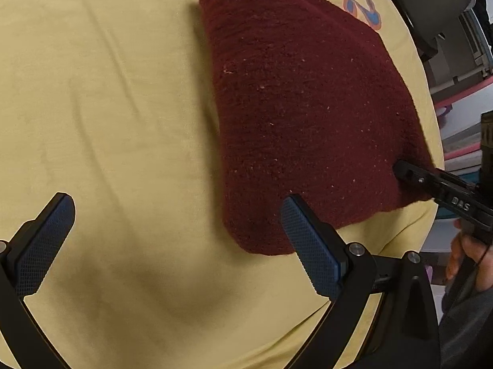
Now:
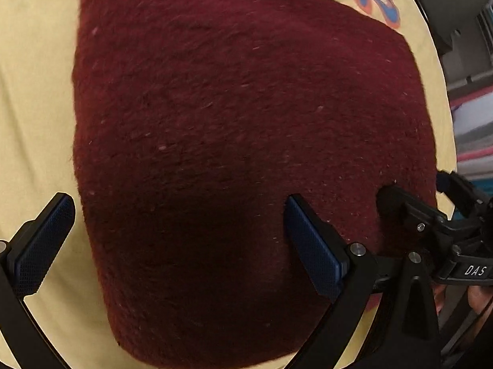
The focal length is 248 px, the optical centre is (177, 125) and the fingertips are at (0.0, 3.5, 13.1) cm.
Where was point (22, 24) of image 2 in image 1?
[121, 5]
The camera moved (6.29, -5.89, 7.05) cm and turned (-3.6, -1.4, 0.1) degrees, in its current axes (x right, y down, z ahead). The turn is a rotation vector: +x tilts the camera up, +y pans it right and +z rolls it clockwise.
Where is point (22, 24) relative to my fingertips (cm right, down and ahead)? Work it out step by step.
In image 1: (121, 5)
Lens distortion: too large to triangulate
Depth by eye: about 14.3 cm
Right of the camera: about -11.2 cm
Down from the camera: about -7.3 cm
Offset = (right, down, depth) - fingertips = (-11.2, -7.3, 14.3) - (0.0, 3.5, 13.1) = (-11.2, -10.8, 1.2) cm
Between the fingers? no
